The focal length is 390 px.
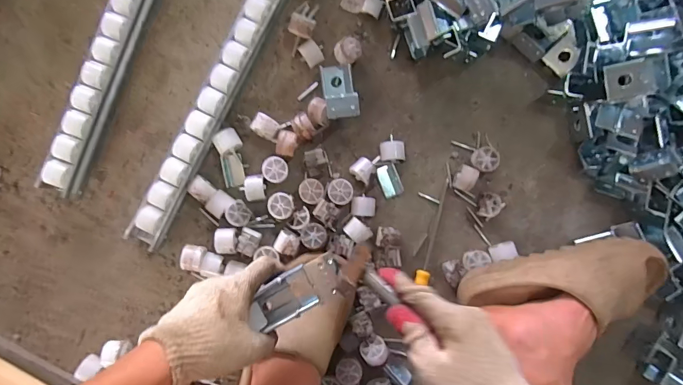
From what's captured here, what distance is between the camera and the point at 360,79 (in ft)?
1.90

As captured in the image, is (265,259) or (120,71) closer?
(265,259)

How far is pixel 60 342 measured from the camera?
21.92 inches

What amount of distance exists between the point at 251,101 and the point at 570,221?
1.616 ft

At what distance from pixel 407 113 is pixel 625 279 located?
34.1 cm

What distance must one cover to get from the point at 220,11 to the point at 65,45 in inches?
9.04

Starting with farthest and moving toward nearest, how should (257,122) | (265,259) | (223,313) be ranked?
(257,122), (265,259), (223,313)

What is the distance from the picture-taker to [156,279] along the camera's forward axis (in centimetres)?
56.2

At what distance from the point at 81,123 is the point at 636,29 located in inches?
28.77

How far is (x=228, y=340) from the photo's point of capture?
34.9 centimetres

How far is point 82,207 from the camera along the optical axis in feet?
1.85

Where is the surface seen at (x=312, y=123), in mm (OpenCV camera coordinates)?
(-41, -97, 553)

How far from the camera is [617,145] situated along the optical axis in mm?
530

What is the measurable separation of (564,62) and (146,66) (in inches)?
23.51

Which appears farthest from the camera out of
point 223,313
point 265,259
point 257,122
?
point 257,122

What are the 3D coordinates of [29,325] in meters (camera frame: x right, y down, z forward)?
(-0.441, 0.188, 0.556)

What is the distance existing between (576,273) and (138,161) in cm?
59.9

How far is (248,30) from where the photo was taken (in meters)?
0.54

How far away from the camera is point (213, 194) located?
54.4 cm

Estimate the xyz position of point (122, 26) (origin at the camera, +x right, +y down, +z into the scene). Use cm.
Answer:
(-29.8, -22.6, 53.6)

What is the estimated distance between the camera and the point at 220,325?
35.0 centimetres

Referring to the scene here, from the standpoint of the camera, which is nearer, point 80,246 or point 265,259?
point 265,259

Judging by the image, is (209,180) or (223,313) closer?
(223,313)
